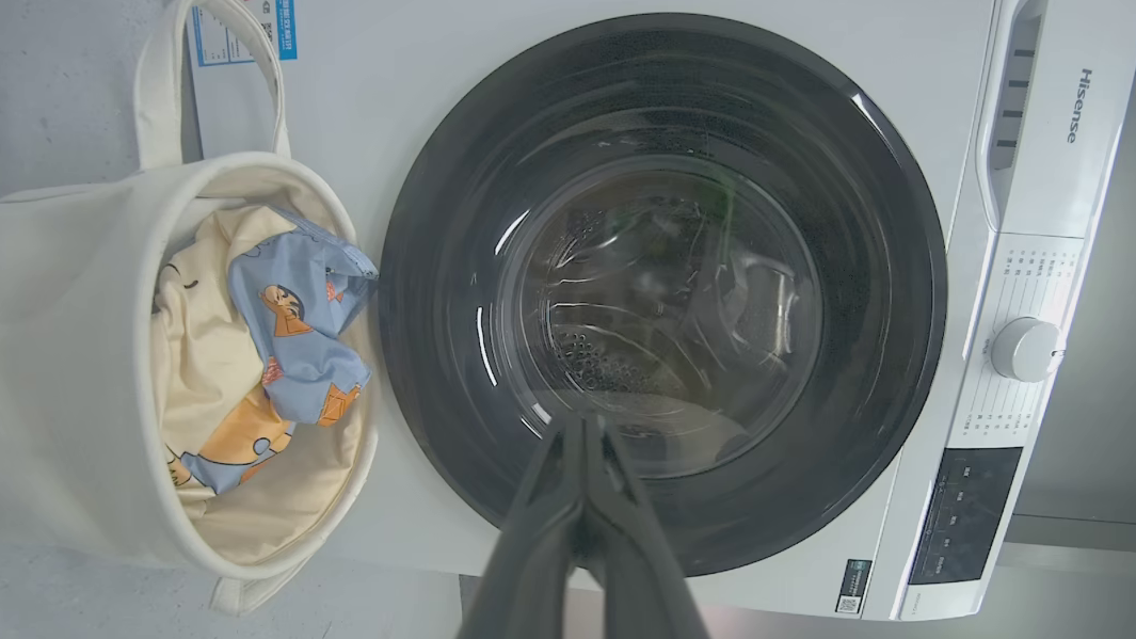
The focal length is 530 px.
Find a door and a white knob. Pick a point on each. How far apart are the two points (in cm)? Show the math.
Door: pixel (664, 284), depth ≈ 51.3 cm
White knob: pixel (1024, 349), depth ≈ 44.8 cm
Gap in the image plane ≈ 31.2 cm
Depth gap = 51.3 - 44.8 = 6.5 cm
Total distance = √(gap in the image plane² + depth gap²) = √(31.2² + 6.5²) = 31.9 cm
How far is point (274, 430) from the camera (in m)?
0.412
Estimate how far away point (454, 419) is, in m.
0.508
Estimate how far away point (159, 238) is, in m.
0.290
